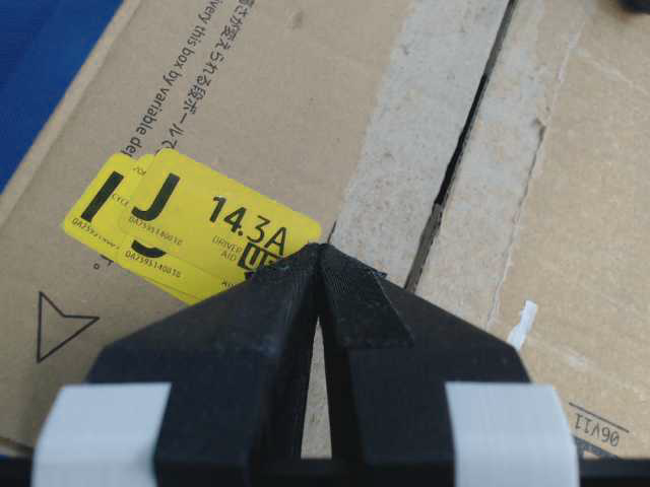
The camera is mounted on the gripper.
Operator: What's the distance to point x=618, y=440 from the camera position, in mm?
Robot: 198 millimetres.
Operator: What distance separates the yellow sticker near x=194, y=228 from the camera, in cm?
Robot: 17.9 centimetres.
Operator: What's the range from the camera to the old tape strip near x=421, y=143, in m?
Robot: 0.206 metres.
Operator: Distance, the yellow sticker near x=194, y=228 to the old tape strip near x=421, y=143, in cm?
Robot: 7.8 centimetres.
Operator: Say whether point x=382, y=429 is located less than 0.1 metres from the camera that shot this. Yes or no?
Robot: Yes.
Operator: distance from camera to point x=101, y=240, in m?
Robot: 0.171 metres.
